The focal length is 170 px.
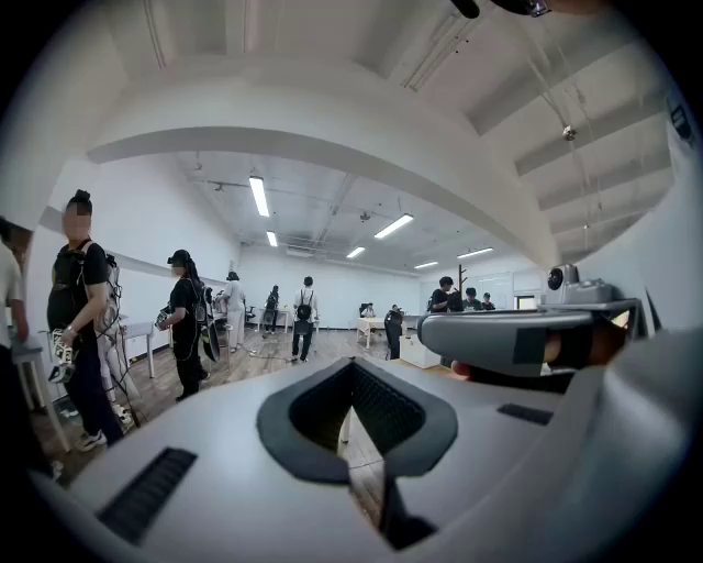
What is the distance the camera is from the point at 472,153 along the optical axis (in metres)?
1.078

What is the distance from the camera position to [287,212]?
12.777ft

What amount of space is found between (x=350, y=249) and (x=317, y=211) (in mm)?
2405

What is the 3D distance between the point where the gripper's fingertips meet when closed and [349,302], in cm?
634.2

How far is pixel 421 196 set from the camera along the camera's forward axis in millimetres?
1188

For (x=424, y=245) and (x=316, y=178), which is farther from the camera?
(x=424, y=245)

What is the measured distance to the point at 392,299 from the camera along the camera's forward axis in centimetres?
664.7

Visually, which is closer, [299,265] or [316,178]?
[316,178]

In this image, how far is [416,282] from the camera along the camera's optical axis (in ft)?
22.743

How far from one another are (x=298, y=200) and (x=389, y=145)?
302.9cm

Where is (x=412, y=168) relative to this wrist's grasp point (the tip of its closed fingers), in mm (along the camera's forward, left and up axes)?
(835, -403, 791)

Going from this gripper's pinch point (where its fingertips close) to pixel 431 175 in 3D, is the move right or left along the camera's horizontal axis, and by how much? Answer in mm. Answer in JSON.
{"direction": "right", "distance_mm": 565}

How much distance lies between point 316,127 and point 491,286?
614.5 centimetres

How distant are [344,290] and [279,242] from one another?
2971 mm

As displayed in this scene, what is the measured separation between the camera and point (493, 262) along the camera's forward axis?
175.55 inches

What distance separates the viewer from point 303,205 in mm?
3581

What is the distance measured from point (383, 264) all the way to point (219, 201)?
18.461 feet

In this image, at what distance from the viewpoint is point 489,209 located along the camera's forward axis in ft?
4.122

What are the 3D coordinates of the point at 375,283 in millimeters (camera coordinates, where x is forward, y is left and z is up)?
(6612, -979, -158)

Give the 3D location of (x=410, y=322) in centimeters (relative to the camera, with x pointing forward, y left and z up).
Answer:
(605.5, -229.0, -168.1)

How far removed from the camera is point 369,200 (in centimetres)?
342.1

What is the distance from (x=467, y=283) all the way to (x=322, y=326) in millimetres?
5585

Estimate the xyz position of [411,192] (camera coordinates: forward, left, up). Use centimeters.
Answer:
(116.7, -47.4, 67.7)

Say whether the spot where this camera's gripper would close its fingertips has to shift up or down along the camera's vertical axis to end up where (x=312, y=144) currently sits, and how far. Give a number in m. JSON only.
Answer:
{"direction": "up", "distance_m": 0.824}

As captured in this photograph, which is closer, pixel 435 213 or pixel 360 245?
pixel 435 213

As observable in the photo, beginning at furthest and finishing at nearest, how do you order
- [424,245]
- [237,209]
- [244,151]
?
[424,245] → [237,209] → [244,151]

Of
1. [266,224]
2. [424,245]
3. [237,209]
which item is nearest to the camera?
[237,209]
